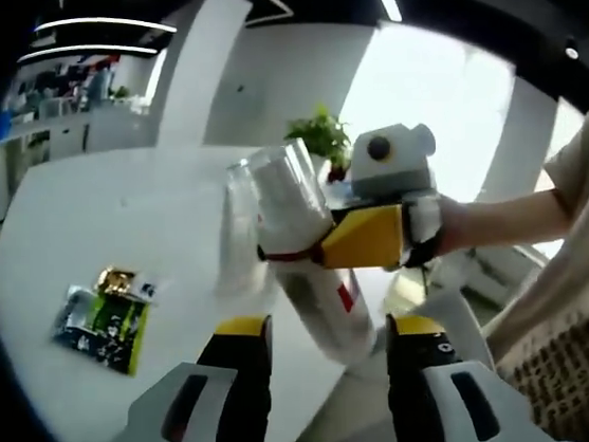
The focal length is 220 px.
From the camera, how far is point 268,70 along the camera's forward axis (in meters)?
2.504

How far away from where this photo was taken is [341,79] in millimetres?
2170

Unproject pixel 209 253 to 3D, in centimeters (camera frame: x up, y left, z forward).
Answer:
(-6.2, 16.5, 41.0)

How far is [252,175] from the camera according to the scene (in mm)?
82

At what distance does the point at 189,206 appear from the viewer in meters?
0.538

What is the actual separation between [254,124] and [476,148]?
2725 mm

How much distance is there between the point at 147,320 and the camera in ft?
0.775

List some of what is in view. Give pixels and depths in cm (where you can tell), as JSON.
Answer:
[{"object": "tabletop", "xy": [121, 214]}, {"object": "potted plant", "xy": [320, 133], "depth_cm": 101.5}, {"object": "bottle", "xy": [291, 224], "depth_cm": 8.3}, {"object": "packet", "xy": [121, 280]}, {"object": "sachet", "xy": [99, 314]}]

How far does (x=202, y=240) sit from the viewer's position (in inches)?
17.14

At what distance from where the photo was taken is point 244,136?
294.8cm

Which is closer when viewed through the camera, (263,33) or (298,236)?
(298,236)

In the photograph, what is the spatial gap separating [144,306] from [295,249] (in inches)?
11.76

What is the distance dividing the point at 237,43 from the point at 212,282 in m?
3.392

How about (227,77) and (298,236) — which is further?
(227,77)

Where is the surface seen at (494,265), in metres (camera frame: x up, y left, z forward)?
(-0.472, -2.005, 1.565)

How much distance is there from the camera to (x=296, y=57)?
230.3 cm

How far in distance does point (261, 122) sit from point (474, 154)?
2.593 meters

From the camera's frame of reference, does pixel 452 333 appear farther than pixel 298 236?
Yes
